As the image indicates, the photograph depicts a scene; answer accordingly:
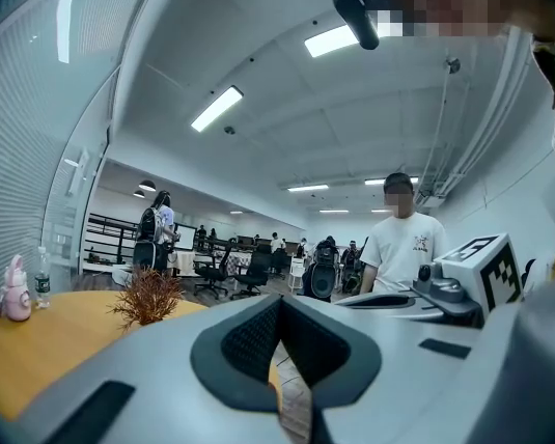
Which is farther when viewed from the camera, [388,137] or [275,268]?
[275,268]

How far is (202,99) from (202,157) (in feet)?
4.959

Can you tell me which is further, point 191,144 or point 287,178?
point 287,178

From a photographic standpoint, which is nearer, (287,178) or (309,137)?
(309,137)

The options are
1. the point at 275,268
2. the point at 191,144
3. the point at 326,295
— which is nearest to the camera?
the point at 326,295

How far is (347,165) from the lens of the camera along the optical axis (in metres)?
4.273

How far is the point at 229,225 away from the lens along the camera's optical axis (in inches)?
223.63

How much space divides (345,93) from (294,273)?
416.5 centimetres

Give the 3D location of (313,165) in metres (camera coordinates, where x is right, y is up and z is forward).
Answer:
(1.119, 1.755, 4.612)

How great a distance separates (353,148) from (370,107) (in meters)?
1.318

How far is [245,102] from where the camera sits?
261.9 cm

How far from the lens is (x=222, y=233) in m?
5.541

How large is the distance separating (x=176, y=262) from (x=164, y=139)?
2772 millimetres

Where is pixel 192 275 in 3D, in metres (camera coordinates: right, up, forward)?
(-1.980, -1.245, 3.298)

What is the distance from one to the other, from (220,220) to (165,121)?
3652 millimetres

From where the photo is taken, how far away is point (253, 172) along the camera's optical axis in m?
5.218

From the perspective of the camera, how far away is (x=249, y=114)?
2.957 metres

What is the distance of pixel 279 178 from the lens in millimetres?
5874

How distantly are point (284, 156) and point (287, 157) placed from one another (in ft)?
0.324

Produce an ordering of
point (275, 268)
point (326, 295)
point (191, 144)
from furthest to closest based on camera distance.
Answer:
point (275, 268) → point (191, 144) → point (326, 295)

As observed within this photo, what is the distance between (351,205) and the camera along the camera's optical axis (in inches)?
229.03

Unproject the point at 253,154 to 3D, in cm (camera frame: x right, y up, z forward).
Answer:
(-72.1, 204.5, 446.1)

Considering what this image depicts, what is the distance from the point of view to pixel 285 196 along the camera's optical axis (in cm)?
661.3
